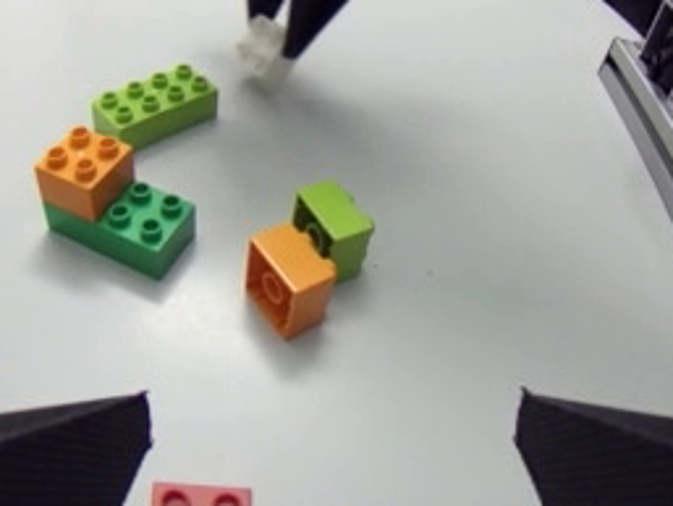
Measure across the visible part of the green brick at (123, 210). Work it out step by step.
Real span ≈ 3.5 cm
Opposite edges: (104, 252), (138, 180)
Span in pixels = √((138 - 104)² + (252 - 180)²) = 80 px
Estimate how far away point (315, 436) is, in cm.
21.1
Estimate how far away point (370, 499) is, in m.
0.20
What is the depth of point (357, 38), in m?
0.41
